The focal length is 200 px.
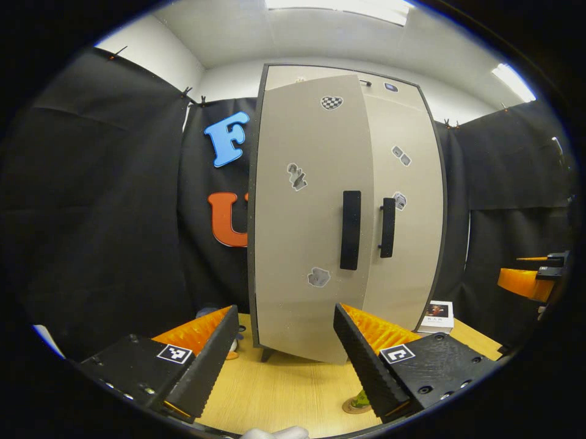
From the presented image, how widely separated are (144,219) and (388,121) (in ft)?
3.047

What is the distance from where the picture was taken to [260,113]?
41.2cm

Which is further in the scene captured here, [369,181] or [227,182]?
[227,182]

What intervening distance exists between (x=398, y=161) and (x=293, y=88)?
319 mm

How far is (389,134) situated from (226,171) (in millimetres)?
811

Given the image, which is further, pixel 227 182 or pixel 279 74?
pixel 227 182

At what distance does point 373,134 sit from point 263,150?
0.812 feet

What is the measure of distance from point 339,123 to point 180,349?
0.421 metres

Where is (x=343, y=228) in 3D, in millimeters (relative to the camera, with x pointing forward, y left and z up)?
(327, -87, -17)

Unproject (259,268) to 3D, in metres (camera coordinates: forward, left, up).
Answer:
(0.414, 0.074, -0.123)

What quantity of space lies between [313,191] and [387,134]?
0.236 m

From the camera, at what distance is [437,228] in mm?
402

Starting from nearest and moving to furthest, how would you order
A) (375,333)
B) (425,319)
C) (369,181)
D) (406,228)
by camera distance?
(375,333) → (369,181) → (406,228) → (425,319)

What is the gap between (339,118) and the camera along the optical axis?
1.092 ft

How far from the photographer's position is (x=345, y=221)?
1.067 feet

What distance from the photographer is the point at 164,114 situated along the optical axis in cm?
66.5

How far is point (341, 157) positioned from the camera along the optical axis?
0.335m

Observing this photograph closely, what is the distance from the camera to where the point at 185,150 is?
2.876 ft

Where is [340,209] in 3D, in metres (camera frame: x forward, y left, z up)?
(0.339, -0.084, 0.020)

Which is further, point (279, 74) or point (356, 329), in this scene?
point (279, 74)

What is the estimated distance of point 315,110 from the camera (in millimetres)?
355

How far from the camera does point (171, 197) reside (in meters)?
0.802

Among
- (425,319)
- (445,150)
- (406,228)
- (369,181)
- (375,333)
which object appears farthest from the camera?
(445,150)
